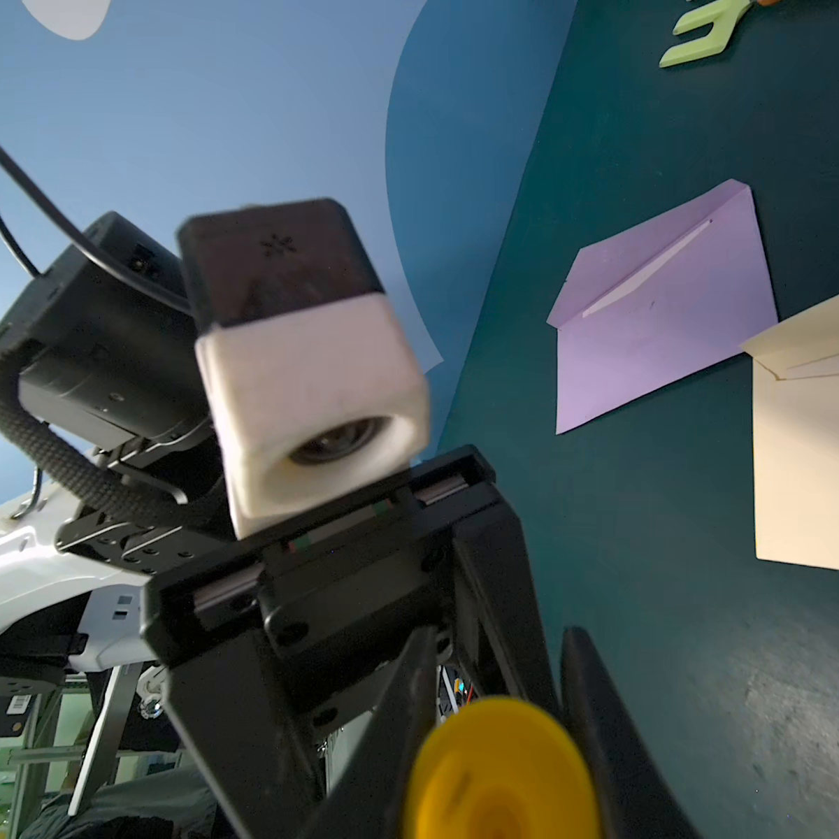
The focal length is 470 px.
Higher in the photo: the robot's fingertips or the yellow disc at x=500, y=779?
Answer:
The robot's fingertips.
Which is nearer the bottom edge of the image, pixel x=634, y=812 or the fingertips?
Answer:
Pixel x=634, y=812.
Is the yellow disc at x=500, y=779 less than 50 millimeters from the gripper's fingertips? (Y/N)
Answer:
Y.
